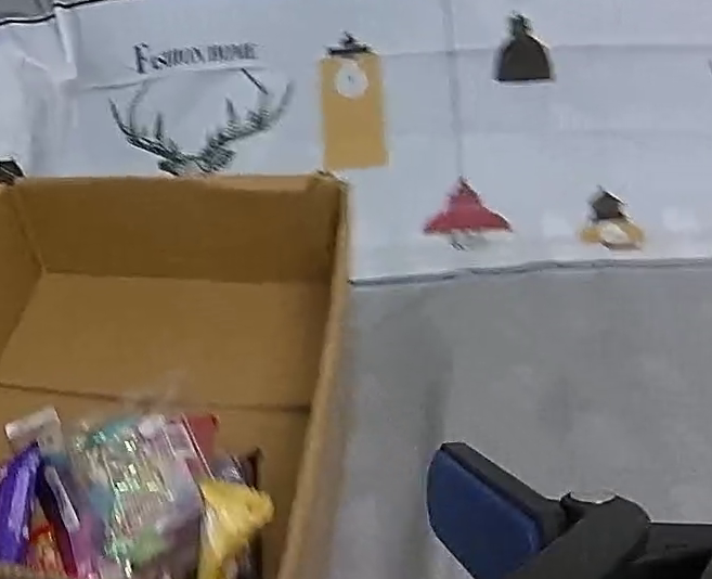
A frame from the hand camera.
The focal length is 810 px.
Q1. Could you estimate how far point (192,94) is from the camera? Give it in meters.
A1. 0.756 meters.

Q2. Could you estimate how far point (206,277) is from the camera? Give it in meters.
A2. 0.660 meters.

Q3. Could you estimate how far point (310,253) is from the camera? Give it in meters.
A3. 0.634 meters.

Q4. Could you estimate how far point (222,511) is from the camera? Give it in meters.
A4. 0.407 meters.

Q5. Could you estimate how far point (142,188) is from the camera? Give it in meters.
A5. 0.605 meters.

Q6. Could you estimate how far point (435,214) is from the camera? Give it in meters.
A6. 0.737 meters.

